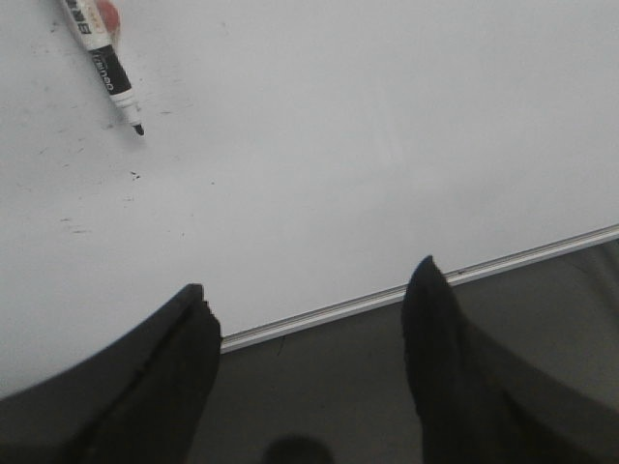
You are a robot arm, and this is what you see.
1. Locate a marker and estimate the distance from the camera (inches).
(104, 63), 11.1 inches
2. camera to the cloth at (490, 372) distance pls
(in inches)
Can't see any cloth
3. Where in the image do you see a whiteboard, and how far from the camera (in inches)?
(339, 145), 14.5 inches
